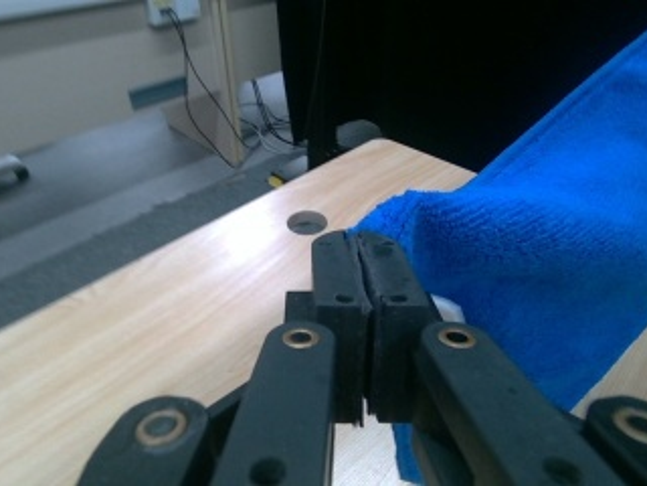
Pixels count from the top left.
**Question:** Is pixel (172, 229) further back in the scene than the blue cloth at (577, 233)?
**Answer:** yes

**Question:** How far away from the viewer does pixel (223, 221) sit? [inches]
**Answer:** Pixel (223, 221) sits about 21.1 in away.

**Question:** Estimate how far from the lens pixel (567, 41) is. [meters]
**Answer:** It's about 1.050 m away.

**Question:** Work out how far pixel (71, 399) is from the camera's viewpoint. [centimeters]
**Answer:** 34.8 cm, roughly.

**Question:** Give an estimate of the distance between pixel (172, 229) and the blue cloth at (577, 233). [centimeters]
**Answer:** That's roughly 143.9 cm.

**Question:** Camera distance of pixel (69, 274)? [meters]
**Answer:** About 1.289 m from the camera.

